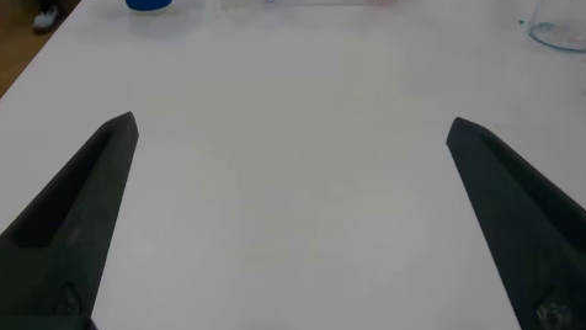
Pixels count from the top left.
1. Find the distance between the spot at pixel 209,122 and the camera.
Roughly 34.0 centimeters
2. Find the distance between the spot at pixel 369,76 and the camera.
Roughly 39.9 centimeters
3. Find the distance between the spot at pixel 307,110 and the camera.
Roughly 35.8 centimeters
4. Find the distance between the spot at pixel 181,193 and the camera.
Roughly 28.4 centimeters
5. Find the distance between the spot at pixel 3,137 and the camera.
Roughly 31.4 centimeters
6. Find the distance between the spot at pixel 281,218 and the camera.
Roughly 27.5 centimeters
